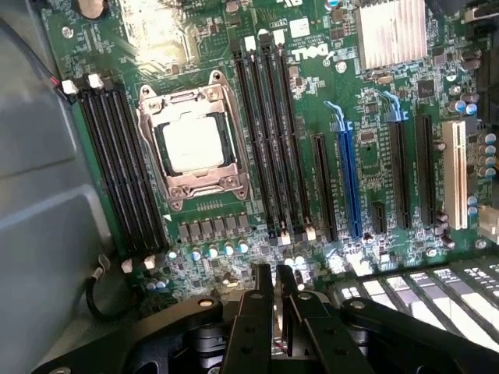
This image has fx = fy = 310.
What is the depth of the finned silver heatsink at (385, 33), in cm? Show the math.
Real size ≈ 4.6 cm
Edges: (358, 36), (425, 30)
Size in pixels = sqrt((425 - 358)^2 + (36 - 30)^2) = 67 px
Distance from the camera = focal length * real size / size in pixels = 310 * 4.6 / 67 = 21.3 cm
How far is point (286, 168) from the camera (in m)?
0.244
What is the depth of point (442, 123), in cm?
23.4
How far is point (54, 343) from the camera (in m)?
0.192
